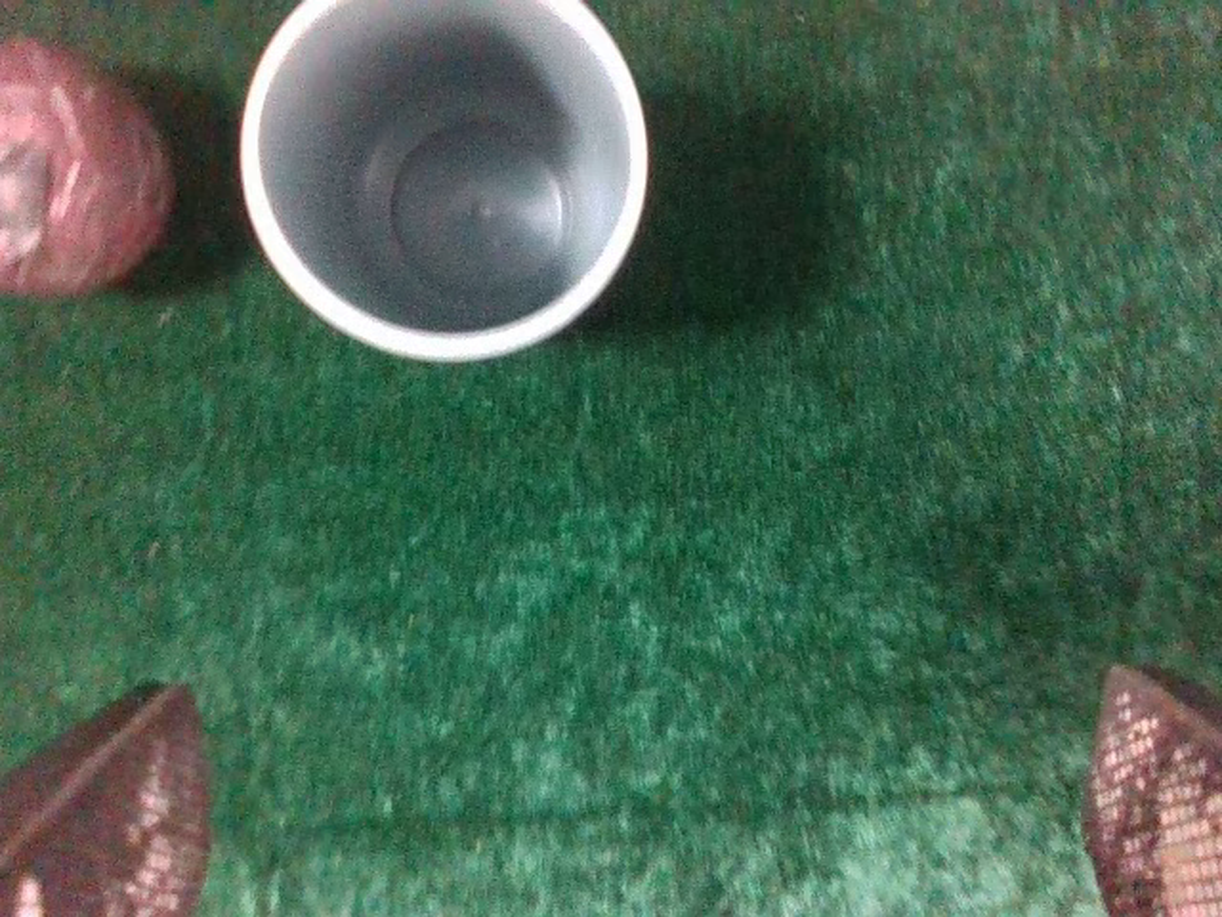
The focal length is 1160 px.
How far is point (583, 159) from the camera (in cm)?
27.9
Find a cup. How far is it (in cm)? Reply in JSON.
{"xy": [443, 172], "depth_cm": 31.0}
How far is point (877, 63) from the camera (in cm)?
31.9
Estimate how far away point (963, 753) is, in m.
0.347
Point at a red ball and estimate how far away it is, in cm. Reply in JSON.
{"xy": [67, 170], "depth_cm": 25.9}
